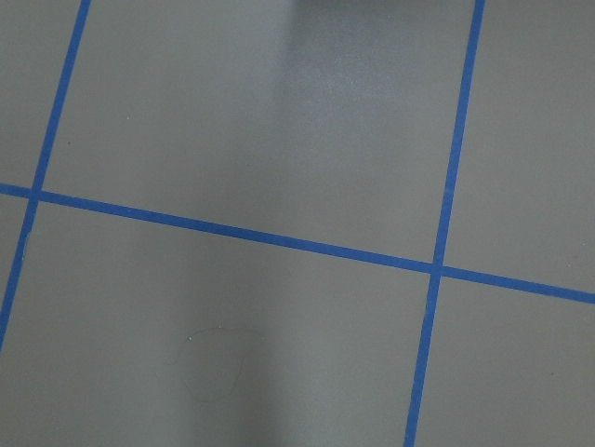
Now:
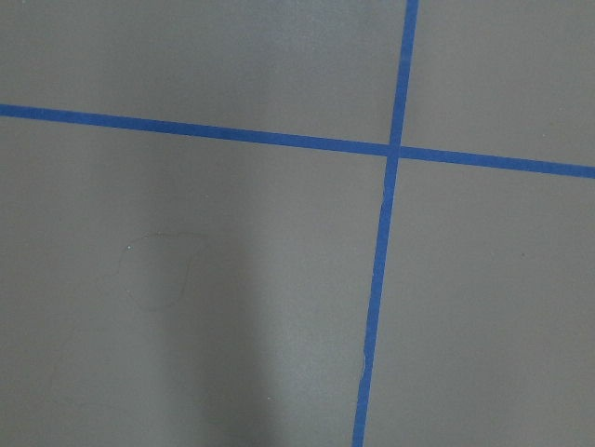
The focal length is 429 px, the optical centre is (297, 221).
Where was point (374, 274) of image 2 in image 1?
[414, 382]
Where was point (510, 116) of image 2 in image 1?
[540, 247]
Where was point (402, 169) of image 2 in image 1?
[443, 286]
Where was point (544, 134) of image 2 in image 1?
[570, 265]
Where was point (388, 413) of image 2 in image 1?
out of view
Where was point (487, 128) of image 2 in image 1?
[520, 255]
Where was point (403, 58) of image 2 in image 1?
[447, 190]
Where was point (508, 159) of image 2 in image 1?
[538, 285]
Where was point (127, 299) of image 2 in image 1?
[182, 388]
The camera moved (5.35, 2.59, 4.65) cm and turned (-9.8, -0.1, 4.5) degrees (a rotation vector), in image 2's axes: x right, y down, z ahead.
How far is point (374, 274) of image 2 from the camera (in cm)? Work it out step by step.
Same point in image 1: (414, 382)
Lens distortion: small
Without the rotation = (414, 382) rotated by (9.8, 0.1, -4.5) degrees = (418, 294)
Parallax in x = 418 - 374 = 44 px
Pixels from centre = 418 - 297 = 121 px
Depth = (focal length × move right - pixels from centre × move ahead) / parallax = (429 × 5.35 - 121 × 4.65) / 44 = (2295.15 - 562.65) / 44 = 1732.5 / 44 = 39.4 cm
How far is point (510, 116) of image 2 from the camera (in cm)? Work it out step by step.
Same point in image 1: (540, 247)
Lens distortion: small
Without the rotation = (540, 247) rotated by (9.8, 0.1, -4.5) degrees = (541, 154)
Parallax in y = 154 - 116 = 38 px
Pixels from centre = 154 - 221 = -67 px
Depth = (focal length × move down - pixels from centre × move ahead) / parallax = (429 × 2.59 - (-67) × 4.65) / 38 = (1111.11 - (-311.55)) / 38 = 1422.66 / 38 = 37.4 cm
